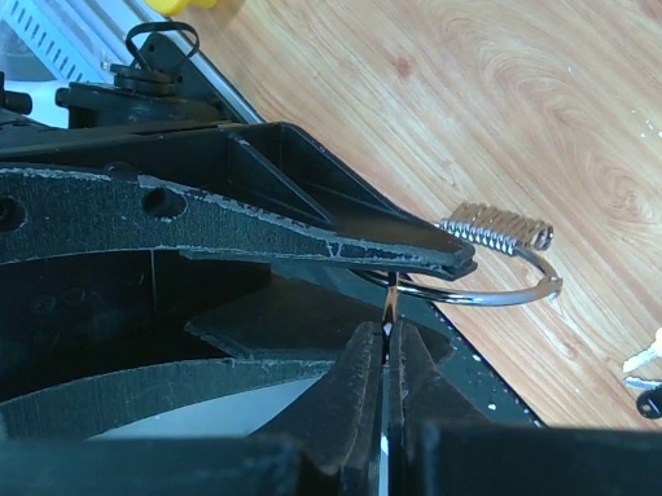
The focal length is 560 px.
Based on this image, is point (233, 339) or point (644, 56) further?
point (644, 56)

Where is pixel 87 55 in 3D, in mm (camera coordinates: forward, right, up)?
(561, -232, 185)

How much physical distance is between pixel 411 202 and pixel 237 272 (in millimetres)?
286

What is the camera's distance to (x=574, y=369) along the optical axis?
1.378 feet

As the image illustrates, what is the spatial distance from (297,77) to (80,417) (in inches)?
14.89

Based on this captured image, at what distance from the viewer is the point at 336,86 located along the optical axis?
46.2 centimetres

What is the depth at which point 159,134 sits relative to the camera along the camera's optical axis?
0.154 m

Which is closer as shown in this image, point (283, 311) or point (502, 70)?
point (283, 311)

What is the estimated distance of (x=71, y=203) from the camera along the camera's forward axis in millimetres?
128

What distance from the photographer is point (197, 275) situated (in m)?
0.176

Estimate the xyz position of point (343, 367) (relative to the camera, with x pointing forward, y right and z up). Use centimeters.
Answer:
(10.6, 0.3, -2.3)

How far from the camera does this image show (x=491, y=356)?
447 mm

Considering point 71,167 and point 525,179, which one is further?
point 525,179

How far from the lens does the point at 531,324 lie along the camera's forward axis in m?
0.428

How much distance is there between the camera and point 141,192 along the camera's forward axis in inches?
5.20

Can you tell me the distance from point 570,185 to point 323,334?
0.301m

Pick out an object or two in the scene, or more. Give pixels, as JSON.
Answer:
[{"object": "keyring", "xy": [477, 298]}]

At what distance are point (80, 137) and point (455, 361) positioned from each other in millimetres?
375
